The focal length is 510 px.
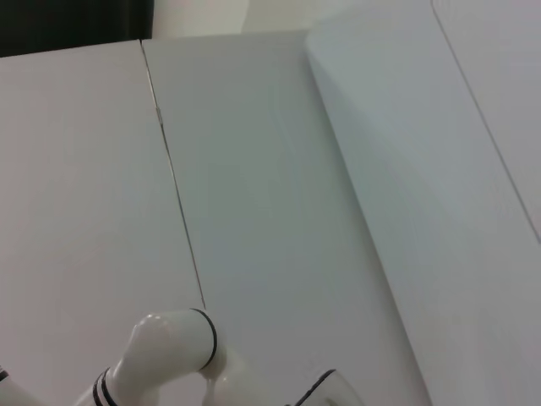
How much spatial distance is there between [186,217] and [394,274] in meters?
0.424

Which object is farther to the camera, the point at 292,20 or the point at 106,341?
the point at 292,20

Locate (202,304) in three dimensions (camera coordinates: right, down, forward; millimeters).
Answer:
(-137, 186, 950)

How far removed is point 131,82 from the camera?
3.489 ft

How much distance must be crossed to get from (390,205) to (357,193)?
0.120 meters

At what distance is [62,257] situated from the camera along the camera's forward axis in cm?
91.3

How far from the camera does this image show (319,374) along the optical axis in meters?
0.962

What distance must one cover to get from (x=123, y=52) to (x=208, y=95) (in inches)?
7.58

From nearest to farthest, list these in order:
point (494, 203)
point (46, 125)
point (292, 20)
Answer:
1. point (494, 203)
2. point (46, 125)
3. point (292, 20)

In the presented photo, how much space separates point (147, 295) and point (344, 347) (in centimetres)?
38.7

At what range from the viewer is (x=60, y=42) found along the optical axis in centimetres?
358.5

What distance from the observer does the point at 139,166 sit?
1010 millimetres

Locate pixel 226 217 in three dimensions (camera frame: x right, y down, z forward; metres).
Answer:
(-0.100, 0.027, 1.023)

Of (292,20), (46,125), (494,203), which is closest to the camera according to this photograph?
(494,203)

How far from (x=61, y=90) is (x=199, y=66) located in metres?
0.287

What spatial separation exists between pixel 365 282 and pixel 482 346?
286 mm

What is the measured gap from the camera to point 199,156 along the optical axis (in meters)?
1.052

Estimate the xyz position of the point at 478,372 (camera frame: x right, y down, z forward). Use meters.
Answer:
(0.324, 0.271, 0.832)

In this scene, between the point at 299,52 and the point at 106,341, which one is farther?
the point at 299,52

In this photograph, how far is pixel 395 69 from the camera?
91.3 centimetres

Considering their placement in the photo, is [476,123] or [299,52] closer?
[476,123]

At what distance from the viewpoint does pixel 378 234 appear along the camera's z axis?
1.046 meters

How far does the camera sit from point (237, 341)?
0.944 meters
